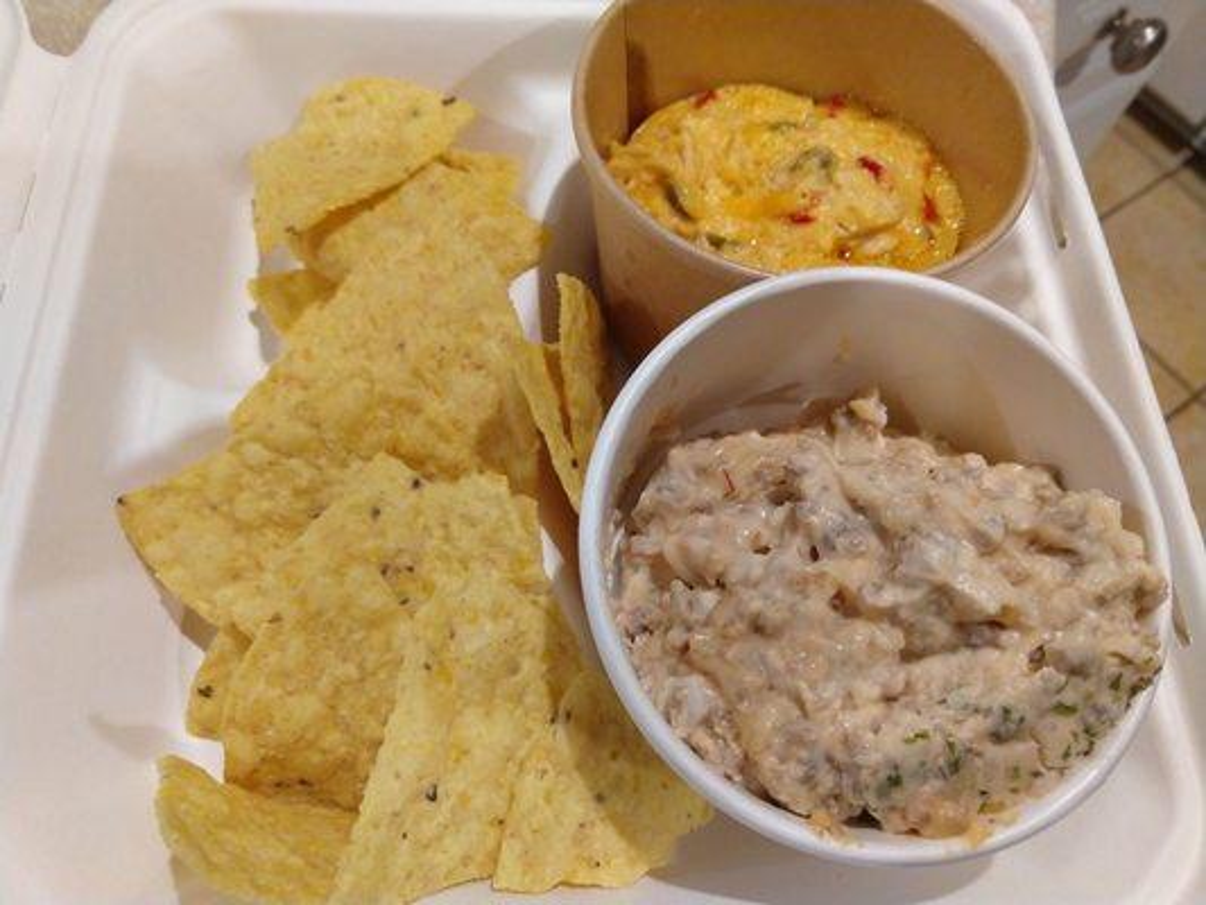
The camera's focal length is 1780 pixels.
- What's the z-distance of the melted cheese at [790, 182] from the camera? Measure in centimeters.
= 31.6
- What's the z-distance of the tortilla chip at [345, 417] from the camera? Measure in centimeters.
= 31.2
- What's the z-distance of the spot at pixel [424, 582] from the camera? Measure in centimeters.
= 30.3
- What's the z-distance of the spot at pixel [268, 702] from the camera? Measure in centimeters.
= 28.9
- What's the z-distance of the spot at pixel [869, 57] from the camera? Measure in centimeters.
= 33.0
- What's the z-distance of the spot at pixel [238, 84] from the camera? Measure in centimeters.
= 34.5
